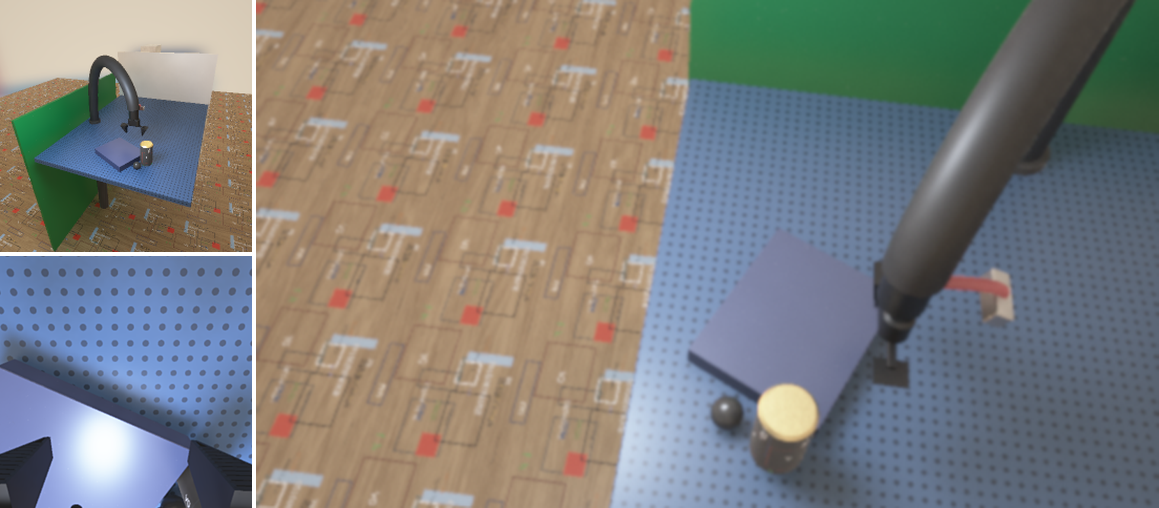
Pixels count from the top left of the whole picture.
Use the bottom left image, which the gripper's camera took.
[request] Gripper fingertips — closer to the box or the ball?
[reply] The box.
